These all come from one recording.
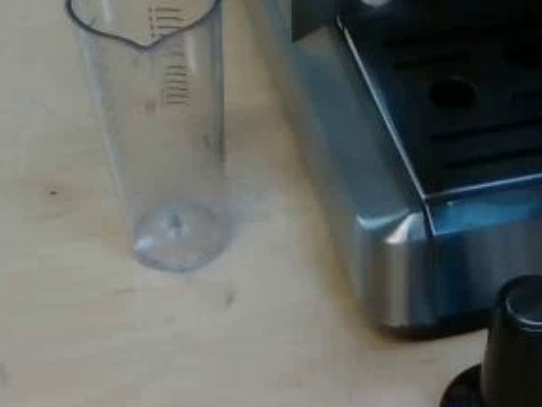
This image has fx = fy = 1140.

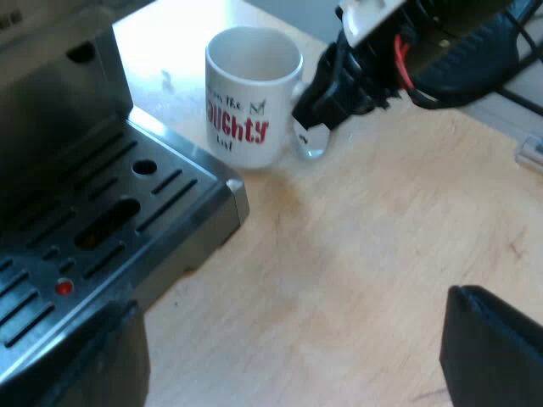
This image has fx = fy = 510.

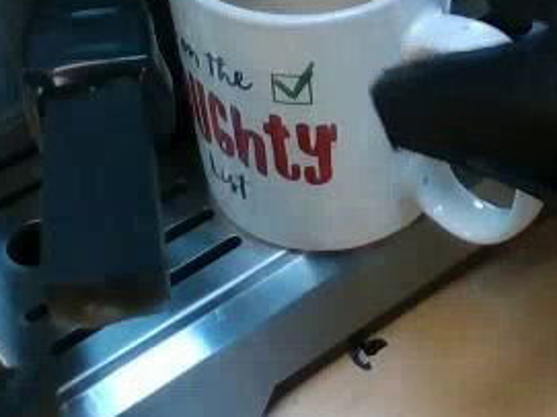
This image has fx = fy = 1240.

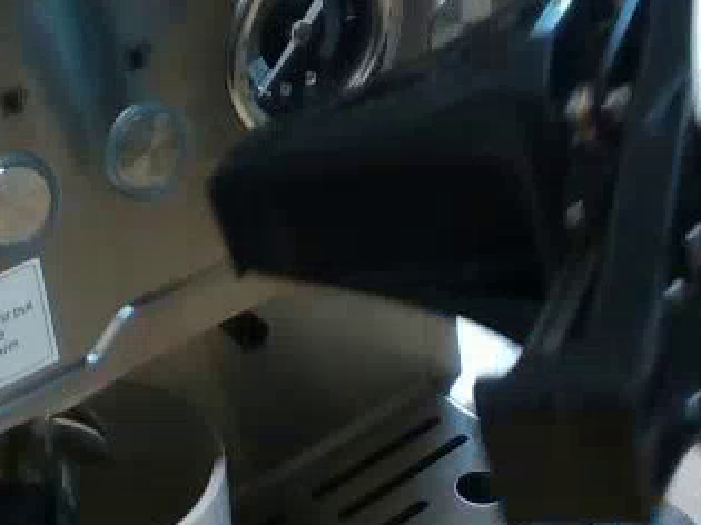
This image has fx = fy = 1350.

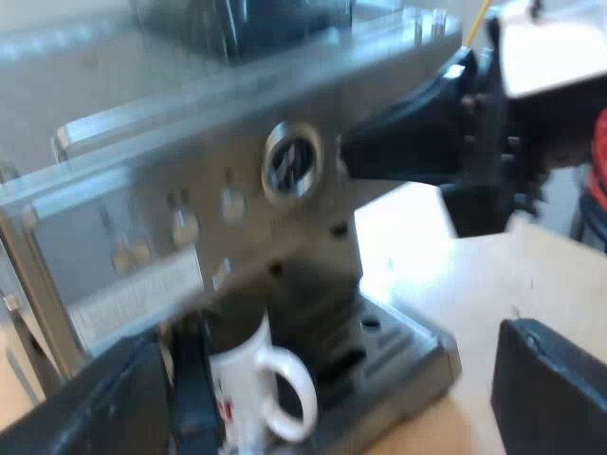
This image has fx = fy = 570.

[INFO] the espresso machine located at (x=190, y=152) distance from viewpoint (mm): 277
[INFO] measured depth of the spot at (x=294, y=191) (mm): 334
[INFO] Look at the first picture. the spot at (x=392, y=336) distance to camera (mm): 420
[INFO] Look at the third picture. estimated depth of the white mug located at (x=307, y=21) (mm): 313
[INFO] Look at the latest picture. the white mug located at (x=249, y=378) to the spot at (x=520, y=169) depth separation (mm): 185
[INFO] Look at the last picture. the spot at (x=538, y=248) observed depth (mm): 724
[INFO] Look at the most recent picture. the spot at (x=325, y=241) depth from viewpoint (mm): 542
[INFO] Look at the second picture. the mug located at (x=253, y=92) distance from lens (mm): 399
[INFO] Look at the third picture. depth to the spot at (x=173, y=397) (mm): 369
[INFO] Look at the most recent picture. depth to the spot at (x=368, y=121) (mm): 276
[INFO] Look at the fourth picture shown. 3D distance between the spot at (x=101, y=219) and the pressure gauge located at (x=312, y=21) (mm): 61
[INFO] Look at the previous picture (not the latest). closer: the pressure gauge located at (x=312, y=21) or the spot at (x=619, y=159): spot at (x=619, y=159)
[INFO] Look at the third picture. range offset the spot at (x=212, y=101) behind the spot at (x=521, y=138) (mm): 85
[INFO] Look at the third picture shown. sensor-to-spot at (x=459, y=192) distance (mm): 347
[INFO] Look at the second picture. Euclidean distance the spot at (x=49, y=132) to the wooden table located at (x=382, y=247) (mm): 290
